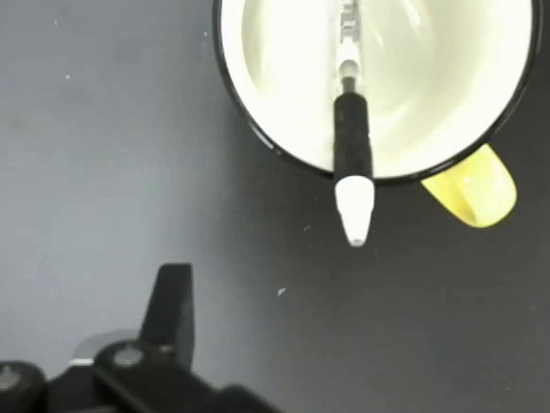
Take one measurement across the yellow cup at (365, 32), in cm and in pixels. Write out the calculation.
Physical span: about 9.3 cm
Edges: (214, 12), (532, 56)
Span in pixels = sqrt((532 - 214)^2 + (56 - 12)^2) = 321 px
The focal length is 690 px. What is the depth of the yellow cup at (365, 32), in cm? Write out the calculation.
Depth = focal length * physical span / span in pixels = 690 * 9.3 / 321 = 20.0 cm
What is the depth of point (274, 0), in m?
0.254
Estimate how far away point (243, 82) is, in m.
0.205
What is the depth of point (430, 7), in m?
0.237
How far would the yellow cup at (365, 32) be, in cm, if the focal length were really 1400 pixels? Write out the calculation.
Depth = focal length * physical span / span in pixels = 1400 * 9.3 / 321 = 40.6 cm
